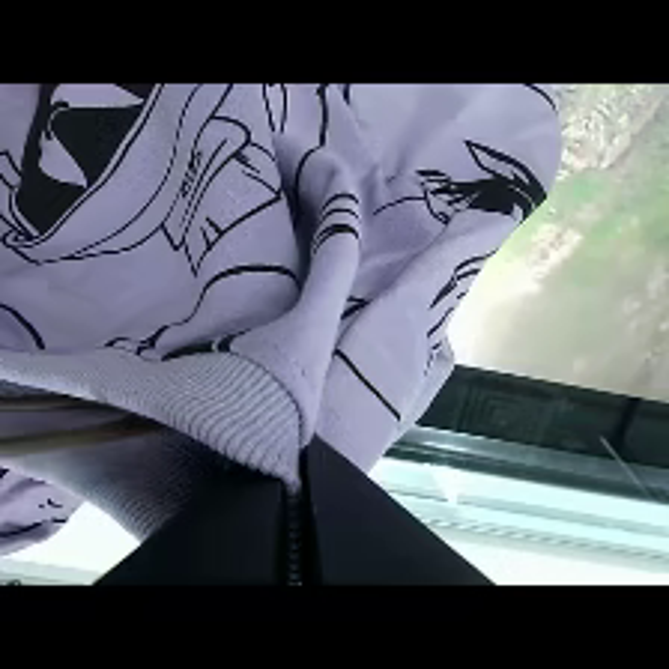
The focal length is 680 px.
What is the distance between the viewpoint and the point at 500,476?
389 millimetres

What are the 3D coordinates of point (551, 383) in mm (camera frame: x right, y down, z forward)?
(139, 7, 366)

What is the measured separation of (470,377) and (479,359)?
1.1cm

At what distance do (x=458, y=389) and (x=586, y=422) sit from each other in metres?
0.074

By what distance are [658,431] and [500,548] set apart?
11.0 cm

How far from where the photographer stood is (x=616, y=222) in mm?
333

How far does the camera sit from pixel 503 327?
1.165 feet

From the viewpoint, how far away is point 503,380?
367 millimetres

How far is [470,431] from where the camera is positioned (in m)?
0.378

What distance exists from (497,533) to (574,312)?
0.138 m

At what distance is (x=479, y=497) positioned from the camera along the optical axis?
1.294 ft

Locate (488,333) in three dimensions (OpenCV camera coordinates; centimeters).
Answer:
(10.3, -2.0, 35.6)

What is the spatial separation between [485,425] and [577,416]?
50 millimetres

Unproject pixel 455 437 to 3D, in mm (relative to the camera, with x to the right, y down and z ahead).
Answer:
(91, 37, 379)

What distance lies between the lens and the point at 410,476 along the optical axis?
0.389m

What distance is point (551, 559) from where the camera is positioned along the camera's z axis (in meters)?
0.409

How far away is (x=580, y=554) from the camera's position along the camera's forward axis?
40.7 centimetres

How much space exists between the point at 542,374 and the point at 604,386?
0.034 m
